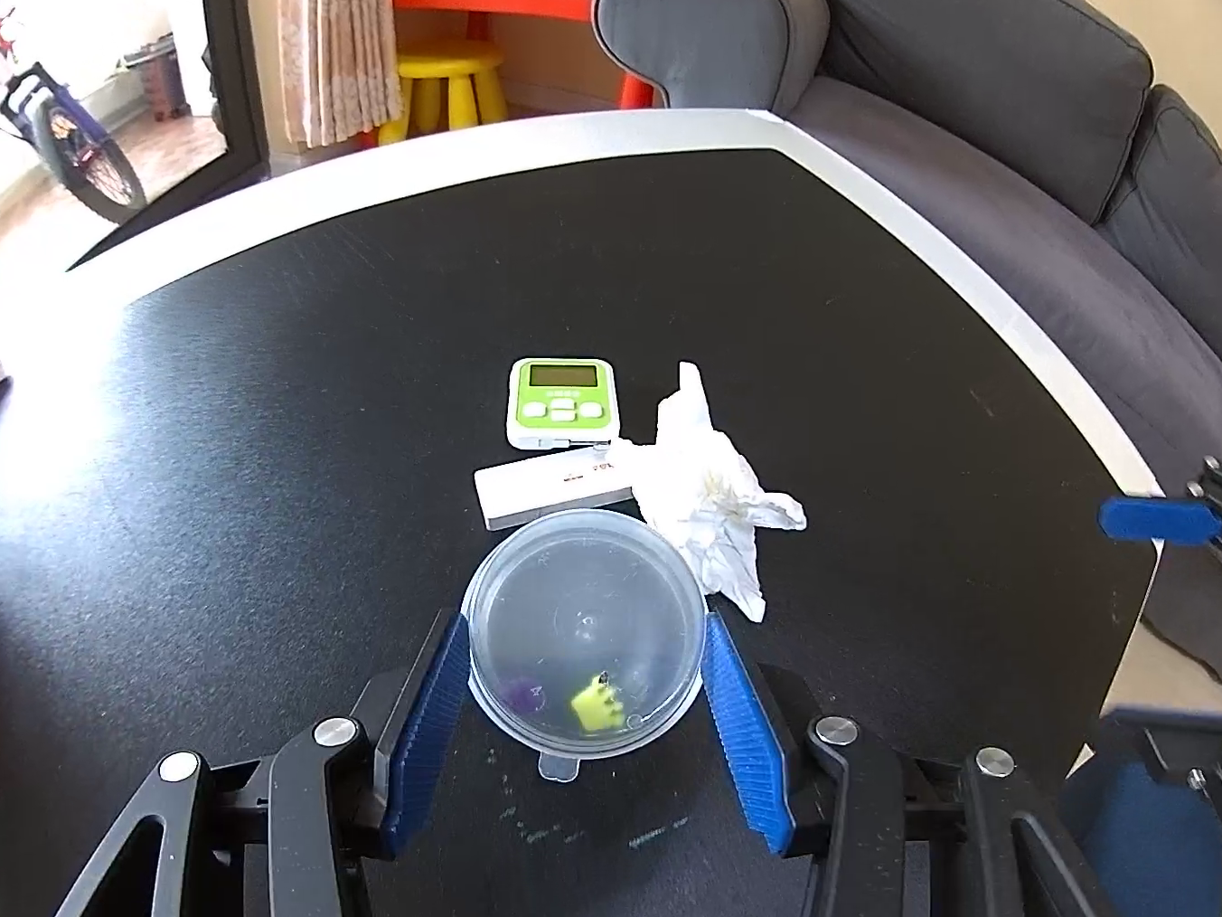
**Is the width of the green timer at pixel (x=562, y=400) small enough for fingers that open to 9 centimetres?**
yes

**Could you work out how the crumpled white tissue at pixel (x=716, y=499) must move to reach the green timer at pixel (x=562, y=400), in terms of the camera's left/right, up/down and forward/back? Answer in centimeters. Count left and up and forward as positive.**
(4.9, 3.6, 3.1)

